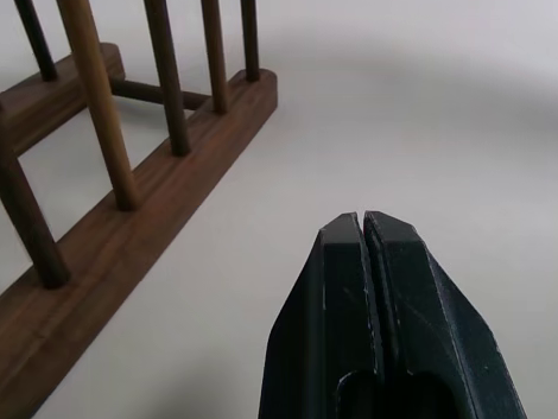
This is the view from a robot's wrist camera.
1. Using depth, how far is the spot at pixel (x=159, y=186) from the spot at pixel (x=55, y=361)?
0.075m
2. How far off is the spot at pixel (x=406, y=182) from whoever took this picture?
0.216m
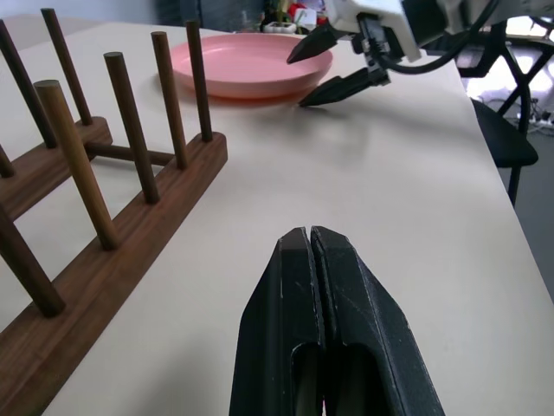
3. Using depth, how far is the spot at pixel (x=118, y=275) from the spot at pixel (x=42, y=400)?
0.056m
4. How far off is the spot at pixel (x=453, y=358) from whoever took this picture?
0.146m
